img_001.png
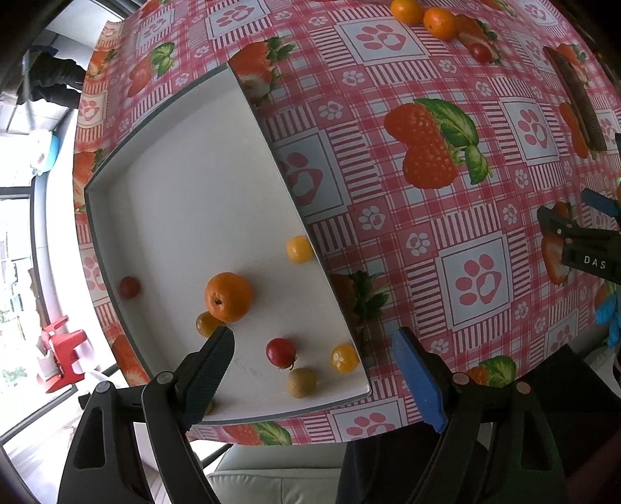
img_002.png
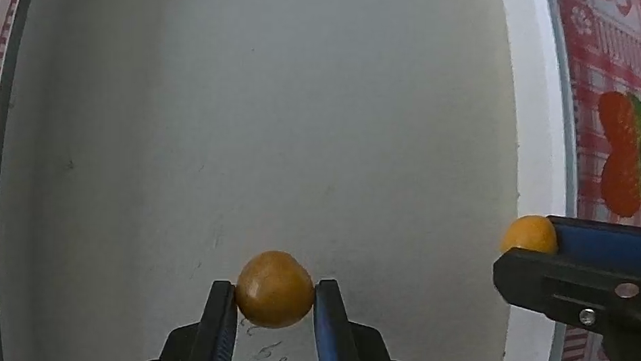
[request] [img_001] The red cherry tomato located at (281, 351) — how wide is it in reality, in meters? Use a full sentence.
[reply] Measured across, the red cherry tomato located at (281, 351) comes to 0.025 meters.
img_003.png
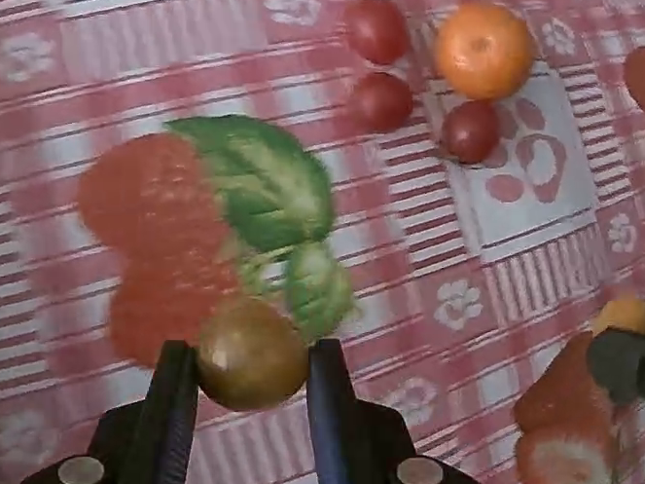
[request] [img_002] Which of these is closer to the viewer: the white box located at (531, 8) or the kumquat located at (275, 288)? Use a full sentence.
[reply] Of the white box located at (531, 8) and the kumquat located at (275, 288), nearest the camera position is the kumquat.
